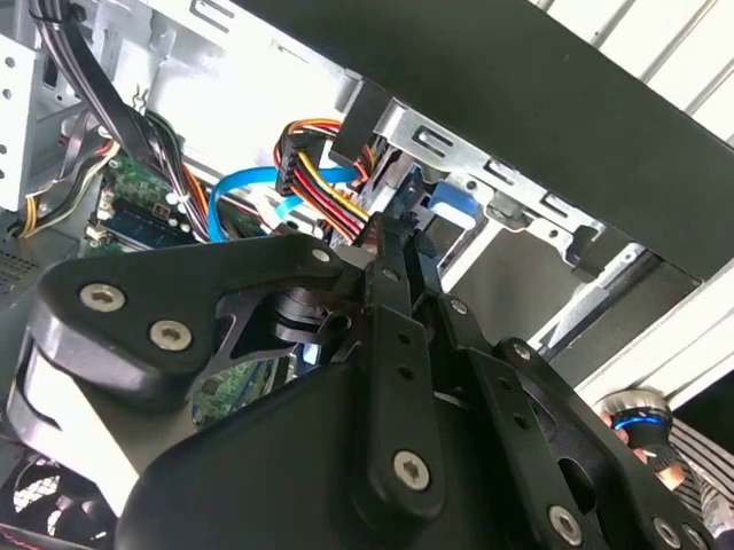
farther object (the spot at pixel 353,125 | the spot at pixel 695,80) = spot at pixel 695,80
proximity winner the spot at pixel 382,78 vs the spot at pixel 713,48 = spot at pixel 382,78
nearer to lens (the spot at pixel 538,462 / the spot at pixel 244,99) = spot at pixel 538,462
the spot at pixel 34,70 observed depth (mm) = 137
